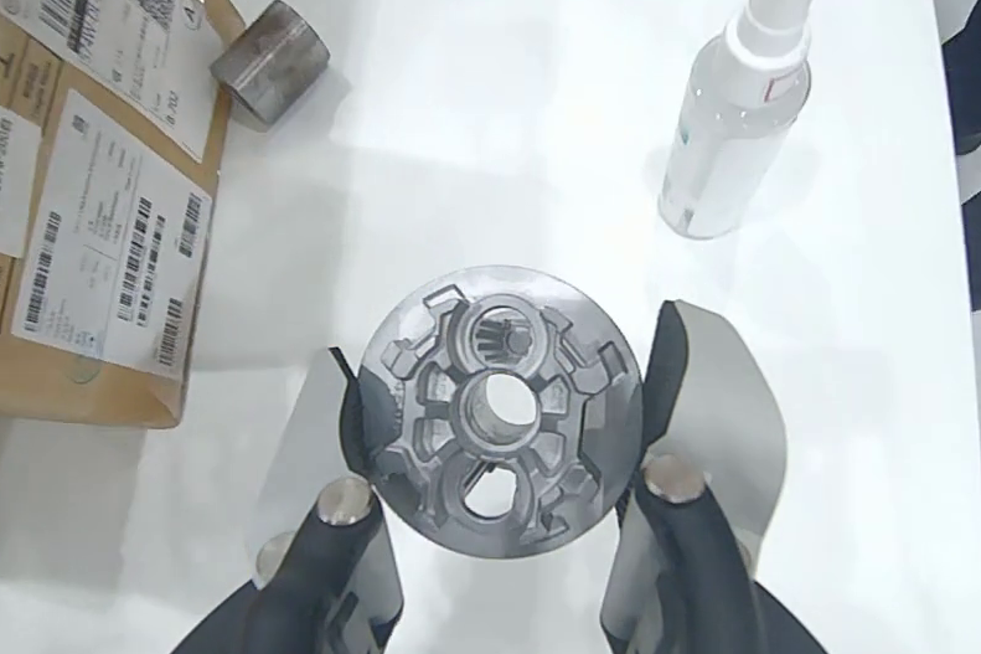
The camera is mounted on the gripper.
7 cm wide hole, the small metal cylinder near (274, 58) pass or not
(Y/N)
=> Y
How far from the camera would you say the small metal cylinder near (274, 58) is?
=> It's roughly 28.8 cm from the lens.
